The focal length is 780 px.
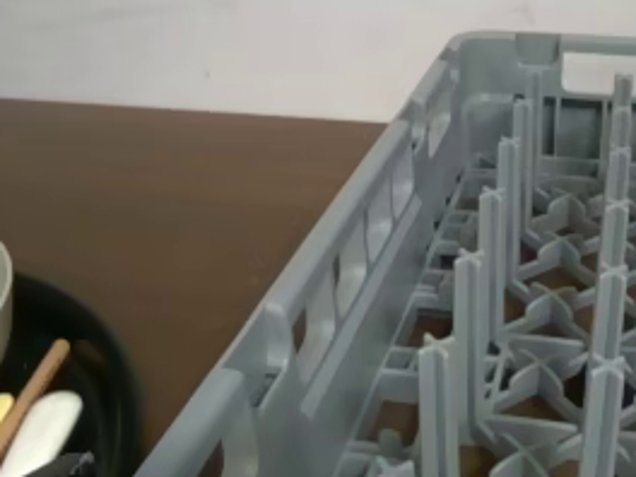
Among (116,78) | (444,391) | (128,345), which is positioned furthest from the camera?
(116,78)

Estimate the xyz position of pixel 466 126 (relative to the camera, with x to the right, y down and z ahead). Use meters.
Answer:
(0.096, -0.072, 0.492)

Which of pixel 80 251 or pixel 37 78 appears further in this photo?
pixel 37 78

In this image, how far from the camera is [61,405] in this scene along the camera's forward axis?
36.8 cm

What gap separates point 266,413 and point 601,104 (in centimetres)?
36.2

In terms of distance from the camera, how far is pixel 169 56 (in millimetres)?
687

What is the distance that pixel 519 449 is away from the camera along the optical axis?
30.1 cm

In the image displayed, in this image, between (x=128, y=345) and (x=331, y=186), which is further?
(x=331, y=186)

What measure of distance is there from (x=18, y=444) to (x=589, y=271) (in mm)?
278

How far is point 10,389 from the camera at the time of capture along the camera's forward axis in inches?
15.25

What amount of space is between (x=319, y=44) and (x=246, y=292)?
26.8 centimetres

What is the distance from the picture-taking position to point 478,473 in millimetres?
306

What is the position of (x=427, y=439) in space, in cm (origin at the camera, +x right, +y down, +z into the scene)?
(3.9, 7.0, 27.4)

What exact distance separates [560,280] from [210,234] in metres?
0.223

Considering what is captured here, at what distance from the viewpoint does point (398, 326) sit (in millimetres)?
373

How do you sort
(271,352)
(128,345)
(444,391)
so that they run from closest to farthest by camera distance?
(271,352), (444,391), (128,345)

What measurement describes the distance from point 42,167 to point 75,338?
0.805ft

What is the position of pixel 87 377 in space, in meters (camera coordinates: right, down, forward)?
(-0.103, 0.064, 0.391)

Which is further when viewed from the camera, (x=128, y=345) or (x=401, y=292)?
(x=128, y=345)

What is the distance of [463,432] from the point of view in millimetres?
316

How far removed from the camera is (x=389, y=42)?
2.037 feet

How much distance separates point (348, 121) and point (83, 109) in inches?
9.09

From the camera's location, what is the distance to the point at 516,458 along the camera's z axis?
29.6cm
